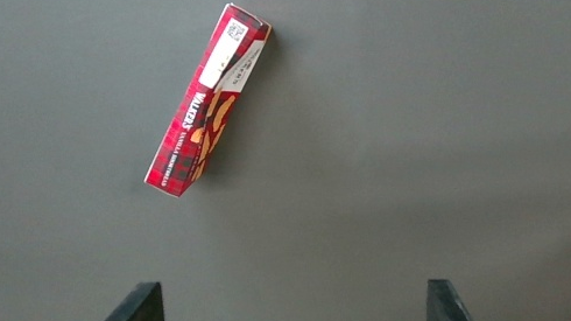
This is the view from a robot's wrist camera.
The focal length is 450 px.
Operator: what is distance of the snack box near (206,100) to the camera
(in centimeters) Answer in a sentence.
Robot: The snack box near (206,100) is at a depth of 46.5 cm.
